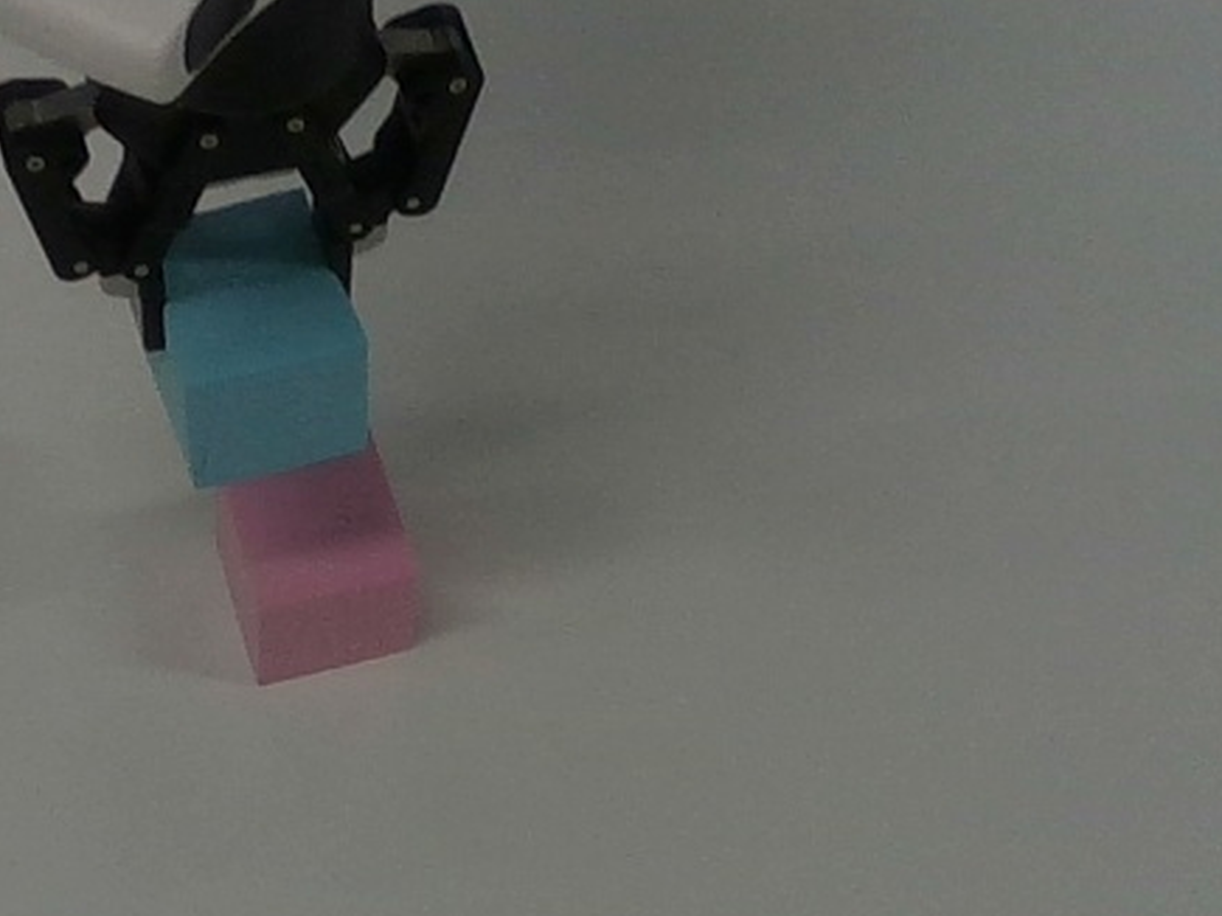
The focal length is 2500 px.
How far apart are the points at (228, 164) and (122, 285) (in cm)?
5.9
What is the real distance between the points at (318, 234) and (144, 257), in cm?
6.5
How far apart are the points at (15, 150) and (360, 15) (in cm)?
10.3
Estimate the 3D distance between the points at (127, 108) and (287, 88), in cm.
5.2
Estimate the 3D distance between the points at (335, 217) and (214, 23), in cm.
15.9
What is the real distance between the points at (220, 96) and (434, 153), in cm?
9.6
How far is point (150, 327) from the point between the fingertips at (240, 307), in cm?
3.5
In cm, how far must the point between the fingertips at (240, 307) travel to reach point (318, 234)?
3.5
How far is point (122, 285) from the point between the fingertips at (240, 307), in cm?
4.9
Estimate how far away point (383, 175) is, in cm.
75.5
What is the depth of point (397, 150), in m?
0.757
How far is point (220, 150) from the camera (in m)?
0.702
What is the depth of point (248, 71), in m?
0.655
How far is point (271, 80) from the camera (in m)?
0.659
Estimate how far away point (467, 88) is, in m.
0.719
